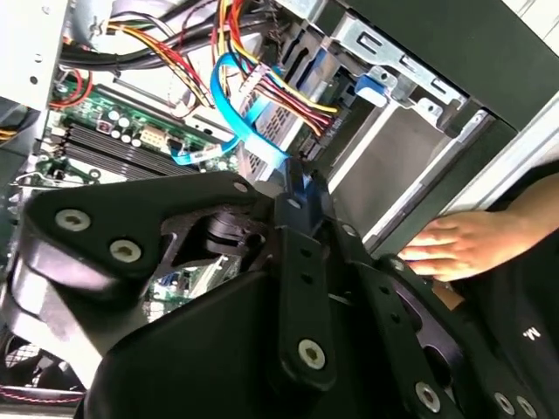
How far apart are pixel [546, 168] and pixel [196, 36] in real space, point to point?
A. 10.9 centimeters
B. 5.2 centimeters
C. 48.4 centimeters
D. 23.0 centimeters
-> C. 48.4 centimeters
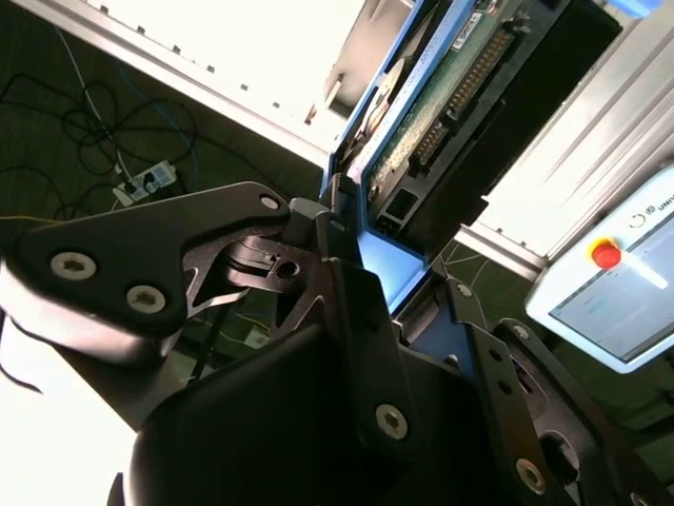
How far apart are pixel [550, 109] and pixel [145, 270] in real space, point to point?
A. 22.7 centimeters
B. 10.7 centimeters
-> B. 10.7 centimeters
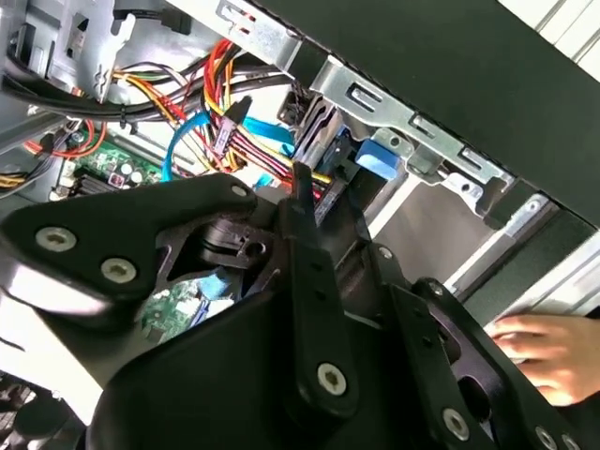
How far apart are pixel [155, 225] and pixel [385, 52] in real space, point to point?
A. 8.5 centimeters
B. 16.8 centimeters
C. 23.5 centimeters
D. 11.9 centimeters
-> A. 8.5 centimeters
